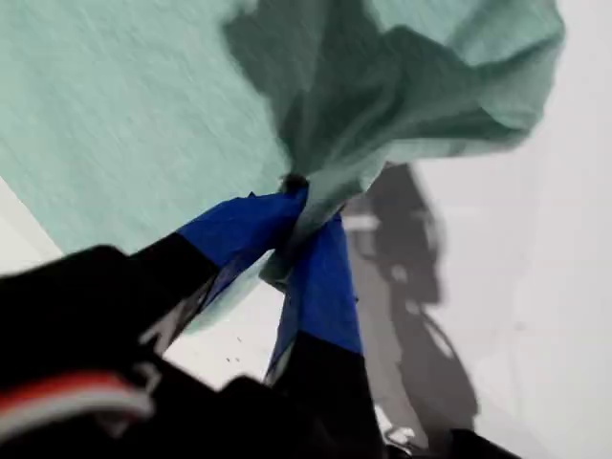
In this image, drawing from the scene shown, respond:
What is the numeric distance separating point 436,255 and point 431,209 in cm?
2.9

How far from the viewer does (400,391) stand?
326mm

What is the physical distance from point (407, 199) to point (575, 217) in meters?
0.078

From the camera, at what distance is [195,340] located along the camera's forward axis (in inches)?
14.41

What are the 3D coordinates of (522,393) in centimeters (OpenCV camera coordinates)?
(13.6, 10.2, 29.3)

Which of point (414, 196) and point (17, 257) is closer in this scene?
point (414, 196)

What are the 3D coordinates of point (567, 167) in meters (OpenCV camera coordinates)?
(0.119, -0.028, 0.214)

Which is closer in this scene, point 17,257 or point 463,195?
point 463,195

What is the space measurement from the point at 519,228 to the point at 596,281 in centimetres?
5.0

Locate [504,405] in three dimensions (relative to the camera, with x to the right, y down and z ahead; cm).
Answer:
(12.9, 11.3, 30.3)

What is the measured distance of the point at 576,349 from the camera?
10.44 inches

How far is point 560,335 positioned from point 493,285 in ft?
0.159

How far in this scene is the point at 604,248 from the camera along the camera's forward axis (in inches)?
9.07

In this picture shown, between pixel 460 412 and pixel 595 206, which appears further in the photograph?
pixel 460 412

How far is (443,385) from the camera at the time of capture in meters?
0.310

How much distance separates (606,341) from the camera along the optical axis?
257 mm

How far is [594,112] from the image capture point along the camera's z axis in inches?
7.82

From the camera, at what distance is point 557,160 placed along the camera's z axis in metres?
0.213

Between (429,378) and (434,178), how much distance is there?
147 millimetres

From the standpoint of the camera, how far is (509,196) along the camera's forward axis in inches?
8.94

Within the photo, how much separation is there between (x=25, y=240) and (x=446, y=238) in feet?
1.020
